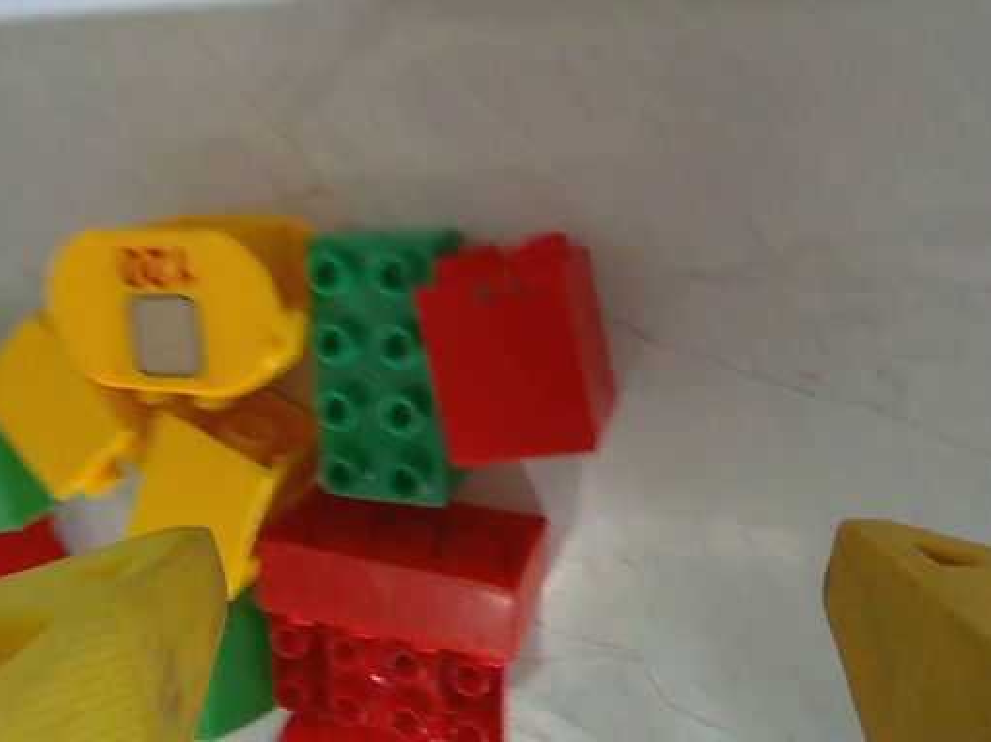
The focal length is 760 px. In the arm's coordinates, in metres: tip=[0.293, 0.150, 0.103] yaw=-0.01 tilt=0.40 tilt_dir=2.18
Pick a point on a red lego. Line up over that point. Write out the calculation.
Red lego: pixel (512, 336)
Where the gripper would land: (595, 416)
Error right in the picture ~ -0.017 m
Error up in the picture ~ 0.016 m
Picture right, in the arm's axes = (cos(yaw), sin(yaw)) = (cos(-0.01), sin(-0.01)) = (1.000, -0.010)
Picture up, in the arm's axes = (-sin(yaw), cos(yaw)) = (0.010, 1.000)
Move = error right * picture right + error up * picture up = -0.017 * (1.000, -0.010) + 0.016 * (0.010, 1.000) = (-0.017, 0.016) m
Goal = tip + move = (0.293, 0.150) + (-0.017, 0.016) = (0.276, 0.166) m
Distance to move = sqrt((-0.017)**2 + 0.016**2) = 0.023 m
Lined up to begin with (within 0.02 m)? 0.023 >= 0.02, so no
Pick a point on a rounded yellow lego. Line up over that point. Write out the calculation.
Rounded yellow lego: pixel (163, 310)
Where the gripper would land: (595, 416)
Error right in the picture ~ -0.099 m
Error up in the picture ~ 0.019 m
Picture right, in the arm's axes = (cos(yaw), sin(yaw)) = (cos(-0.01), sin(-0.01)) = (1.000, -0.010)
Picture up, in the arm's axes = (-sin(yaw), cos(yaw)) = (0.010, 1.000)
Move = error right * picture right + error up * picture up = -0.099 * (1.000, -0.010) + 0.019 * (0.010, 1.000) = (-0.099, 0.020) m
Goal = tip + move = (0.293, 0.150) + (-0.099, 0.020) = (0.194, 0.170) m
Distance to move = sqrt((-0.099)**2 + 0.020**2) = 0.101 m
Lined up to begin with (within 0.02 m)? 0.101 >= 0.02, so no
